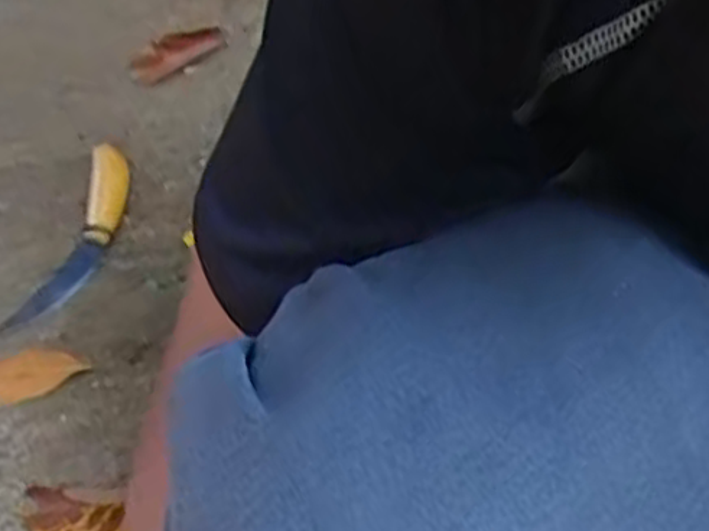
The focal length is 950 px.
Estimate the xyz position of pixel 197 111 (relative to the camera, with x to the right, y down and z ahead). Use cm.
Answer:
(-16.7, -16.3, 100.4)

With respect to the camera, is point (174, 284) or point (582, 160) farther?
point (174, 284)

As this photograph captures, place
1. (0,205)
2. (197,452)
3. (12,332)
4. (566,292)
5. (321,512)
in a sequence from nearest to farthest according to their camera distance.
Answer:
(321,512) → (197,452) → (566,292) → (12,332) → (0,205)

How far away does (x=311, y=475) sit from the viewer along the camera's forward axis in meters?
0.190

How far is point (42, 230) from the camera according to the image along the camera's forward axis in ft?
2.939

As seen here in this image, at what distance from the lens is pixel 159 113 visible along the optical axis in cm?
98.1

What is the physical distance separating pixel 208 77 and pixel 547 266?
2.756 ft

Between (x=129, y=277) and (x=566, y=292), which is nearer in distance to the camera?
(x=566, y=292)

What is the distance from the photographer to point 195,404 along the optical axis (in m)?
0.229

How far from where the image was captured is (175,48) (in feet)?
3.457

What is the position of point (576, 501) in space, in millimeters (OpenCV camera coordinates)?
(43, 46, 185)

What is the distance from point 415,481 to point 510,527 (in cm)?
1.9

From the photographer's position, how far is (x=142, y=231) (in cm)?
88.1

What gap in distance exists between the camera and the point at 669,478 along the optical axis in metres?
0.202

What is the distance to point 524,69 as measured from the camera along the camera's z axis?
242 millimetres

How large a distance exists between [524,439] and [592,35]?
0.096m

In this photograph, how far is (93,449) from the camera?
70.5 centimetres

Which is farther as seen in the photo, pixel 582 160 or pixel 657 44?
pixel 582 160

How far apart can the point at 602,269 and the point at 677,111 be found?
0.044 meters

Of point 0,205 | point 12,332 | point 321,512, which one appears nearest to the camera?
point 321,512

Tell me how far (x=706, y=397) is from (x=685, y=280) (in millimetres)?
44

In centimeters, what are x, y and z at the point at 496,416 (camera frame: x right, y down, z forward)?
(2.9, 3.1, 19.4)

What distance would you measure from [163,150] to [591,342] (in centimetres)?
78.7
